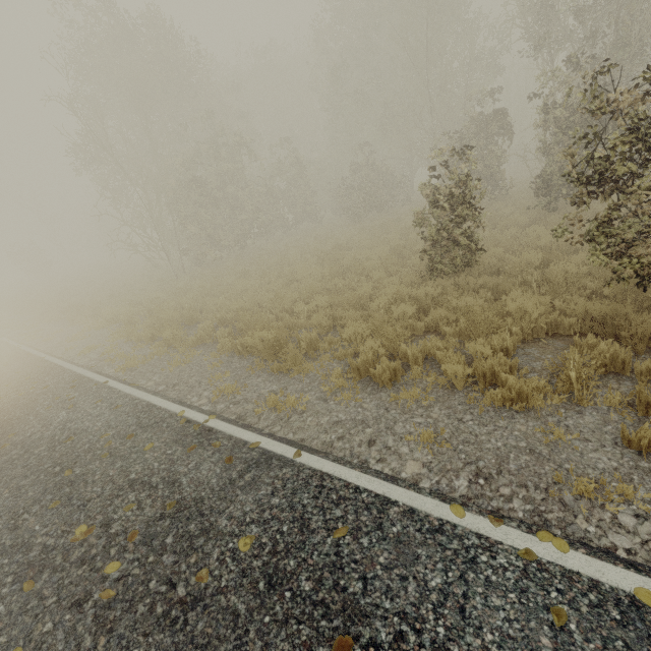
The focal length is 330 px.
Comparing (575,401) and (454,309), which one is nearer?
(575,401)

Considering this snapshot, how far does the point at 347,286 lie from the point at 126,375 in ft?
20.7

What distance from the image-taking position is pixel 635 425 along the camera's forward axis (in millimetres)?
3535

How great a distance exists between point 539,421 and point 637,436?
845 millimetres

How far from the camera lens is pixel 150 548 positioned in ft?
10.6

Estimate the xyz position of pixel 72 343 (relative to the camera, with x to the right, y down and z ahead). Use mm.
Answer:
(-9021, 635, 11617)

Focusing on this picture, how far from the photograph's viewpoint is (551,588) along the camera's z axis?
2.31 m

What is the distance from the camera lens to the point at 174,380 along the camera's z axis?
704 cm

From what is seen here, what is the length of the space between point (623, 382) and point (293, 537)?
4.39 metres

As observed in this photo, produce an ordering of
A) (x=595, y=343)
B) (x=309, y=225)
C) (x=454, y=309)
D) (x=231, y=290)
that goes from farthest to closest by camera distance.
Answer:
(x=309, y=225) → (x=231, y=290) → (x=454, y=309) → (x=595, y=343)

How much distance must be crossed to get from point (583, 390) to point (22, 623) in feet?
20.4

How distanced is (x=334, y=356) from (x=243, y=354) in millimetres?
2202

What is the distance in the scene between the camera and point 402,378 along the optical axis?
17.3 feet

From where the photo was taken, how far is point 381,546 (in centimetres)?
281

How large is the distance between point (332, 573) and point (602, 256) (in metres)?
5.38

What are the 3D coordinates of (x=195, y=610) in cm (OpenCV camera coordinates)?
(-105, 231, 264)

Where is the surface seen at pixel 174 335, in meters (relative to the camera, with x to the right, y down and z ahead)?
(-4.06, 0.26, 8.75)

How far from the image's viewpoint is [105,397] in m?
6.69

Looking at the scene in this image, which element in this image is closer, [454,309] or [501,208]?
[454,309]

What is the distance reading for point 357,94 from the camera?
74.6 ft

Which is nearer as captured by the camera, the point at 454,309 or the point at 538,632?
the point at 538,632

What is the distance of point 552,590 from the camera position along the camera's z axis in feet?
7.55

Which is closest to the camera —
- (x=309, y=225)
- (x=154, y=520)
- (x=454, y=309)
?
(x=154, y=520)
